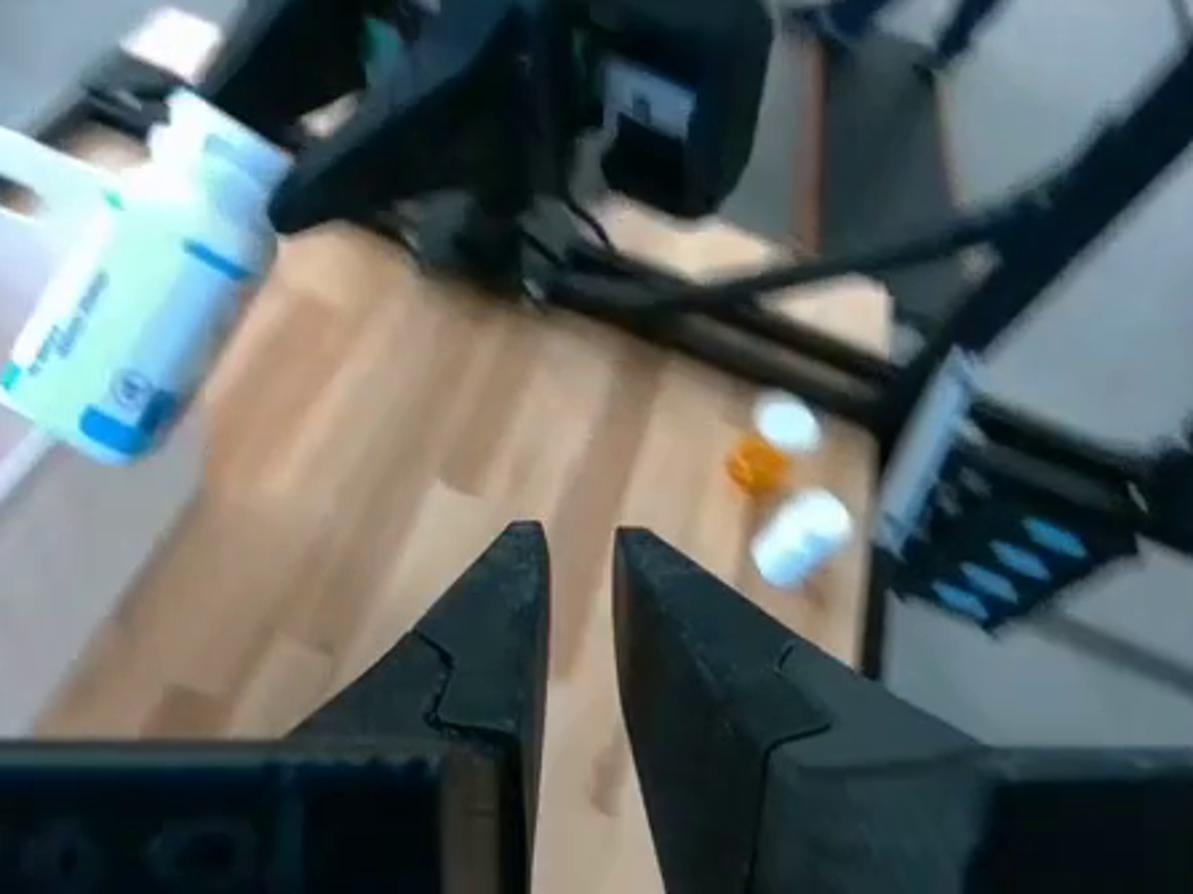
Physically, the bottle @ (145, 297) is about 8.5 centimeters in length.
